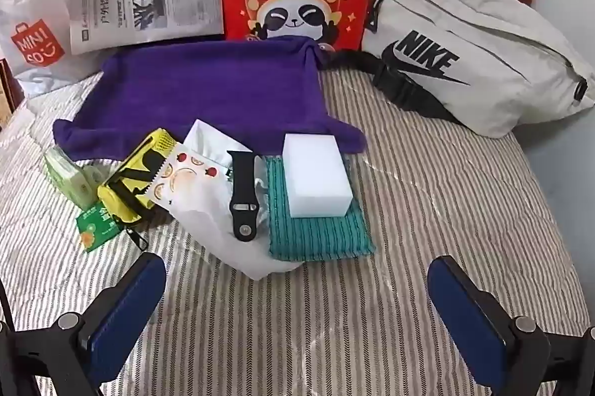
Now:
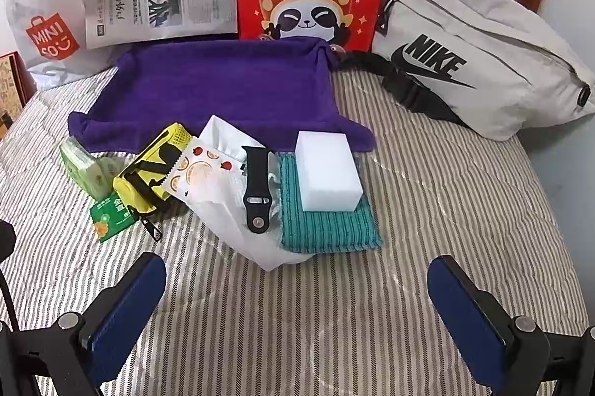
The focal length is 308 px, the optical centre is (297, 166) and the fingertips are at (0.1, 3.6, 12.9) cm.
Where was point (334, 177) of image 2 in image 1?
[322, 180]
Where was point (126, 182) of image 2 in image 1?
[110, 190]
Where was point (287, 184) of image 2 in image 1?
[274, 189]
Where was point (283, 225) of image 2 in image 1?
[271, 232]
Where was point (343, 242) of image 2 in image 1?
[333, 249]
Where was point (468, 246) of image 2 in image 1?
[464, 248]
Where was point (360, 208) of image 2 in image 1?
[350, 212]
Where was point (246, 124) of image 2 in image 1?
[232, 128]
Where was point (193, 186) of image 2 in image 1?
[177, 194]
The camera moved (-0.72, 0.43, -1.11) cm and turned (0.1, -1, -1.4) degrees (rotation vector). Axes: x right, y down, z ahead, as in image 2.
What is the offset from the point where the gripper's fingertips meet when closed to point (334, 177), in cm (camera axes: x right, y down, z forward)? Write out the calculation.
Same point in image 1: (322, 180)
Lens distortion: small
Without the rotation = (322, 180) rotated by (-0.1, 1, 1.4) degrees = (327, 181)
Shift in x = 327 - 334 = -7 px, too small to triangulate
Depth ~ 27.5 cm
Right of the camera = (x - centre x) * depth / focal length = (334 - 297) * 27.5 / 308 = 3.3 cm
Down from the camera = (y - centre y) * depth / focal length = (177 - 166) * 27.5 / 308 = 1.0 cm
Offset = (right, down, depth) - fingertips = (3.3, 1.0, 27.5) - (0.1, 3.6, 12.9) = (3.2, -2.6, 14.6) cm
Would closing now pinch that exact spot? no
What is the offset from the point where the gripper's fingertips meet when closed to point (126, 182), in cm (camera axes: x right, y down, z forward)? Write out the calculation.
Same point in image 1: (110, 190)
Lens distortion: too large to triangulate
Depth ~ 27.9 cm
Right of the camera ~ -17.4 cm
Down from the camera ~ 1.6 cm
Offset = (right, down, depth) - fingertips = (-17.4, 1.6, 27.9) - (0.1, 3.6, 12.9) = (-17.5, -2.0, 15.0) cm
Would closing now pinch that exact spot? no
